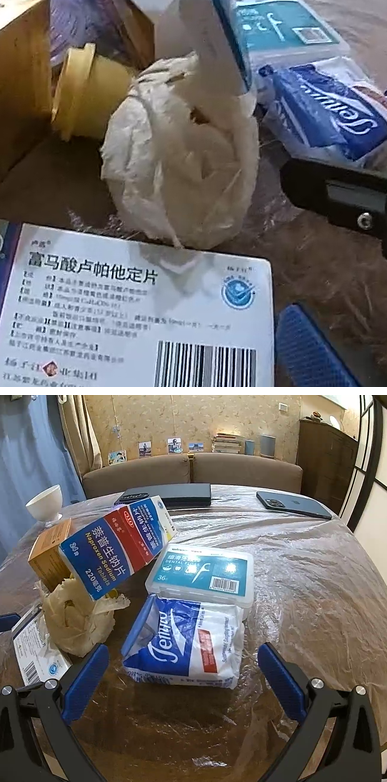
Is the camera more than 8 cm away from the crumpled paper wad at (x=181, y=167)? Yes or no?
=> yes
Could you check if pixel (x=195, y=353) is closer to the camera than 7 cm? Yes or no?
=> no
So which is further, pixel (x=307, y=337) or pixel (x=256, y=199)?
=> pixel (x=256, y=199)
Please determine how far apart the white medicine box at (x=110, y=338) and the crumpled paper wad at (x=181, y=167) are.
=> 5.0 cm
what is distance of pixel (x=67, y=35) to the camera
=> 15.4 cm
Not the pixel distance, the real one: how far is pixel (x=195, y=353) from pixel (x=256, y=199)?
=> 7.3 cm
